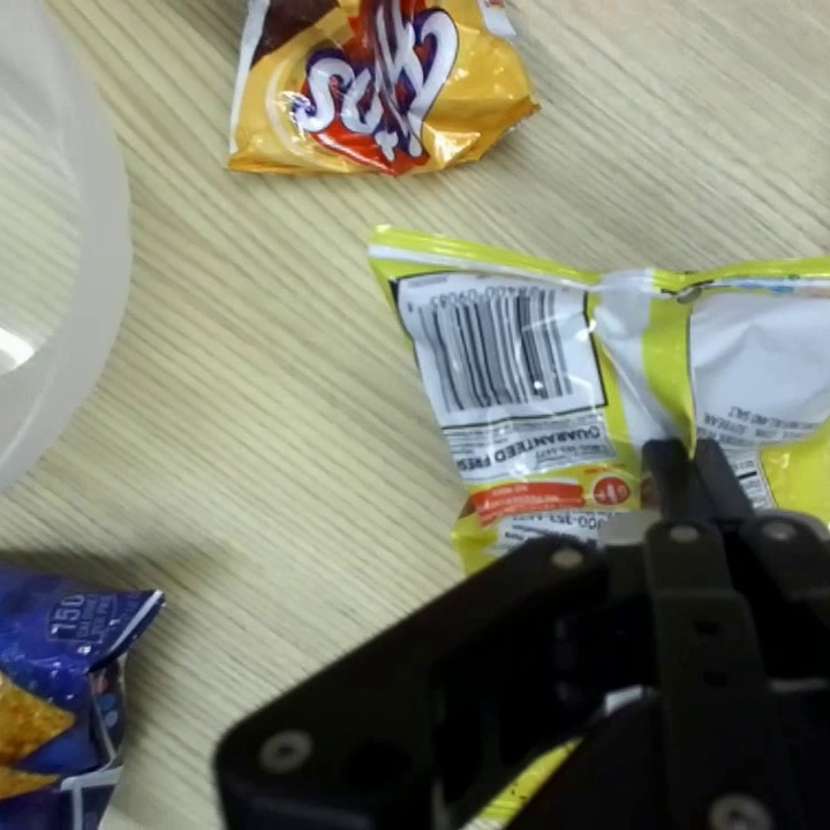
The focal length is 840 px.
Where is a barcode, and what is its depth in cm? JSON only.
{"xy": [500, 367], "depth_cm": 17.4}
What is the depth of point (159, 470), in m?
0.307
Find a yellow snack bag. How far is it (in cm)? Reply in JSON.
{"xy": [382, 82], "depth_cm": 26.5}
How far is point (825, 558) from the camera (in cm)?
12.1
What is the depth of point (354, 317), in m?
0.303
